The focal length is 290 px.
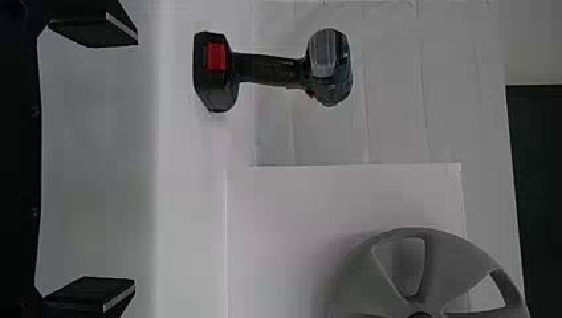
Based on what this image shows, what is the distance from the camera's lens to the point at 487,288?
3.434 feet

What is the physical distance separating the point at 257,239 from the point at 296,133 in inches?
25.78

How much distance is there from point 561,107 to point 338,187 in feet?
3.942

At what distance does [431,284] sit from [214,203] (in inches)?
13.11

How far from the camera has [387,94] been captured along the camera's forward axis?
1.095 meters

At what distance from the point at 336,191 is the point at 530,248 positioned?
1.080 metres

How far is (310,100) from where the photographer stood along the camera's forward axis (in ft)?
3.574

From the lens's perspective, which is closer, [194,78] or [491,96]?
[194,78]

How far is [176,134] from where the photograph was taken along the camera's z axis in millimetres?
238

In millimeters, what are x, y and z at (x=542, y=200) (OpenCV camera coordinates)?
(1004, 152, 1085)

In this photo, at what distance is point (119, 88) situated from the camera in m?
0.200

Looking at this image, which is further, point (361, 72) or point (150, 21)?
point (361, 72)

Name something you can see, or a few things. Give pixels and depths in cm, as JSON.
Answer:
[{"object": "drill", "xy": [272, 72], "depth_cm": 30.3}]

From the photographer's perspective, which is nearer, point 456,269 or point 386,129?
point 456,269

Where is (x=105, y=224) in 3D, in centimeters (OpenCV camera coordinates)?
(-12.0, 4.4, 19.5)

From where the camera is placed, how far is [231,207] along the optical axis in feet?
1.560

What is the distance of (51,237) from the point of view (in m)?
0.193

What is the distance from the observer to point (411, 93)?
1.097 meters
